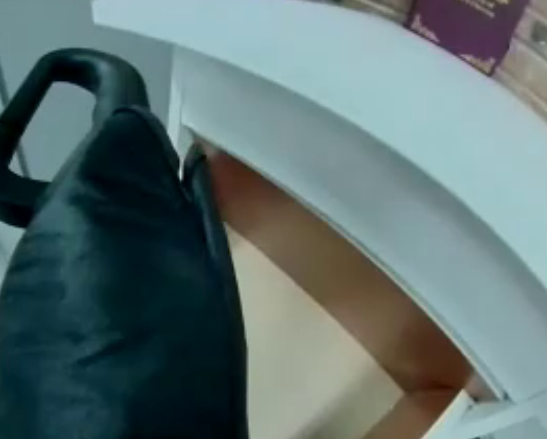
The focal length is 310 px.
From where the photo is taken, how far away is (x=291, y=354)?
30.8 centimetres

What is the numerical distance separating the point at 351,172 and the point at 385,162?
21 mm

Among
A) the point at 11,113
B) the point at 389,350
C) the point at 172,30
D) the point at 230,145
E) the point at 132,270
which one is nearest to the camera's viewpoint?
the point at 132,270

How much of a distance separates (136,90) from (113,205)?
85mm

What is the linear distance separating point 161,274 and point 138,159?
0.108ft

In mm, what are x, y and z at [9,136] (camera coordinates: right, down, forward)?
(-94, -39, 95)

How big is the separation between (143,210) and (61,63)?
109mm

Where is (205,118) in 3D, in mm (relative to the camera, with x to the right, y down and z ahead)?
(-46, -76, 241)

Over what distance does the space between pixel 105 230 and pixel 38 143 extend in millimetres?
560

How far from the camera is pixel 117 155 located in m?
0.077

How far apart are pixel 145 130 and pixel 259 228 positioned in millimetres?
241

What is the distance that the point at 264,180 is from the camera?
0.270 meters

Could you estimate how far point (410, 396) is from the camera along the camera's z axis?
0.283m

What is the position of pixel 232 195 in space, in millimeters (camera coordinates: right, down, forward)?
(-38, -24, 318)

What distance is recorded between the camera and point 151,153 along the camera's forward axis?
0.276 feet

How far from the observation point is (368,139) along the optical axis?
178mm

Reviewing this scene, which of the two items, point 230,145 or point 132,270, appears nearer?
point 132,270

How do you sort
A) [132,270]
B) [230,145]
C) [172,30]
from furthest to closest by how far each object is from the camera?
[230,145] > [172,30] > [132,270]

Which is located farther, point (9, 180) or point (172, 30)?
point (172, 30)

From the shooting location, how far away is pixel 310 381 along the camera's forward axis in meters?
0.296

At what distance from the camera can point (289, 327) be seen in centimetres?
32.2

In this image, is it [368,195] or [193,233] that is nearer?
[193,233]

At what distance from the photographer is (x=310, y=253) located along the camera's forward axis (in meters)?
0.290
